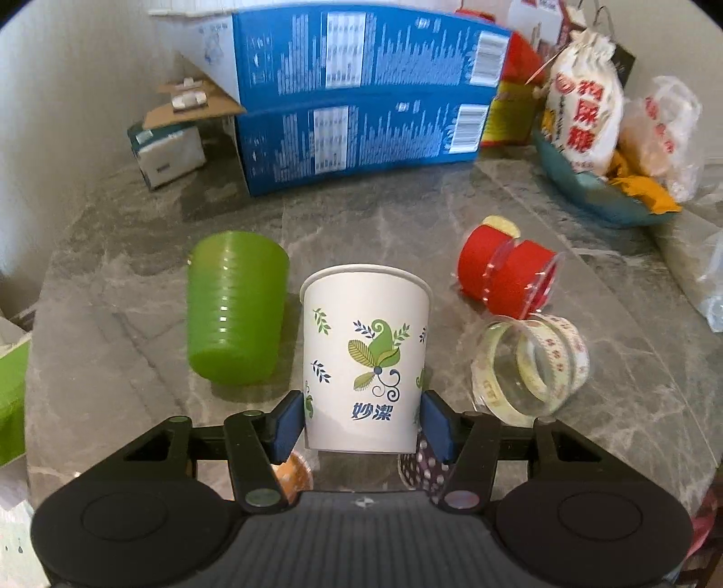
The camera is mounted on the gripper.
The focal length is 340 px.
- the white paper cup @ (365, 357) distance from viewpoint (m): 0.132
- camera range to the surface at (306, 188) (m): 0.350
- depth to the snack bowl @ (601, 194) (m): 0.304
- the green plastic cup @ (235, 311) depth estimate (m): 0.186
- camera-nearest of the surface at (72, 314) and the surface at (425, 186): surface at (72, 314)
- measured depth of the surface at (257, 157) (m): 0.299
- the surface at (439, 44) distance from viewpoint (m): 0.255
